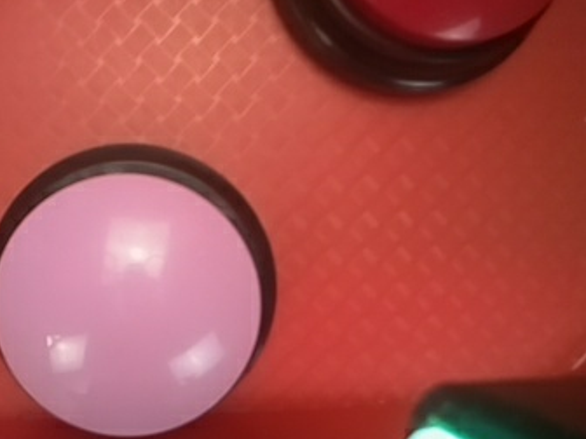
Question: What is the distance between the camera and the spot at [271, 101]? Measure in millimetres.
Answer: 177

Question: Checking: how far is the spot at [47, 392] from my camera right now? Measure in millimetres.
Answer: 139

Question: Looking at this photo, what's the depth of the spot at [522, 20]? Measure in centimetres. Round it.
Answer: 16

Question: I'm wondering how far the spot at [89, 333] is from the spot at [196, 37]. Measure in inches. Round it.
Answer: 4

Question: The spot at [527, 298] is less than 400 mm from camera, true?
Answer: Yes.

